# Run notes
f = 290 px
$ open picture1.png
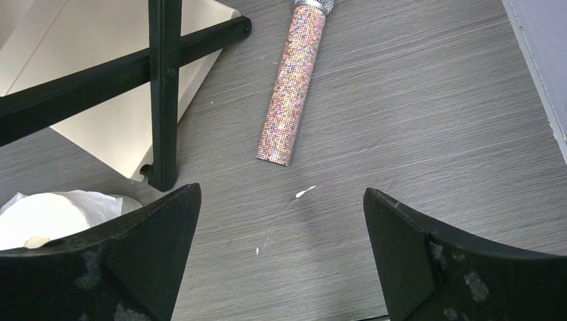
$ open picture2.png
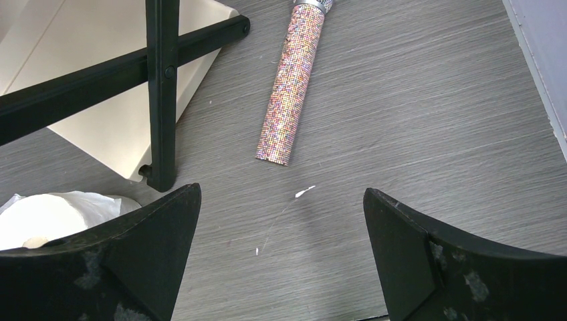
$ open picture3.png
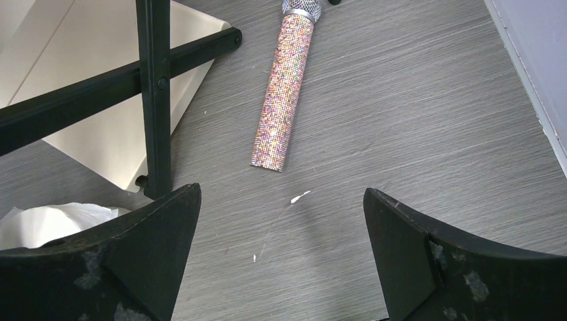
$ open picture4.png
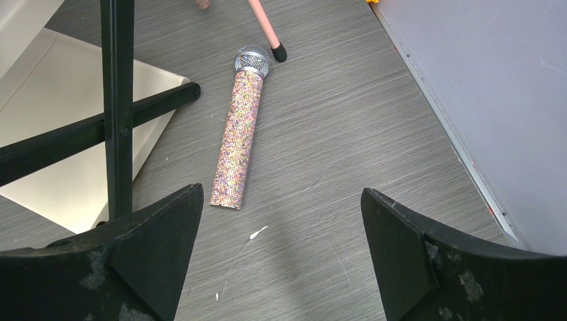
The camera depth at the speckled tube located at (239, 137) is 368 millimeters.
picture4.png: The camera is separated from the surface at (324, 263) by 350 millimeters.
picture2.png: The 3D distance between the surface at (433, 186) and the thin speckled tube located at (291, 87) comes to 194 millimeters.
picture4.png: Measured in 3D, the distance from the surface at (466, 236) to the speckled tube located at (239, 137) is 309 millimeters.
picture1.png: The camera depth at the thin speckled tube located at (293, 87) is 325 millimeters.
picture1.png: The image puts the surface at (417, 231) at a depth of 90 millimeters.
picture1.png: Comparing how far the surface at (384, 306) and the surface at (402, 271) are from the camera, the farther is the surface at (384, 306).
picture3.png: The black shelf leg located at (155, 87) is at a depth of 256 millimeters.
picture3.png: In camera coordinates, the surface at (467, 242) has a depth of 78 millimeters.
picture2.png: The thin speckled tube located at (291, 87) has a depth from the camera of 322 millimeters.
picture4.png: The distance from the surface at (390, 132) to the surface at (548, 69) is 171 millimeters.
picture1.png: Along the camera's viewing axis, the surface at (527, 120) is 319 millimeters out.
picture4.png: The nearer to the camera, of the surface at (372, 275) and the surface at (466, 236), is the surface at (466, 236).
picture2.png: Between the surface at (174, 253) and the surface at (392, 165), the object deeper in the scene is the surface at (392, 165).
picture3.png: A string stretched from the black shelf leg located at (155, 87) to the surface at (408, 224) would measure 240 millimeters.
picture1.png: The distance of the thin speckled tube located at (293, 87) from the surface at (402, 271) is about 256 millimeters.
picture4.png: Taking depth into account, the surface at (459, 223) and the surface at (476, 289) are 349 millimeters apart.
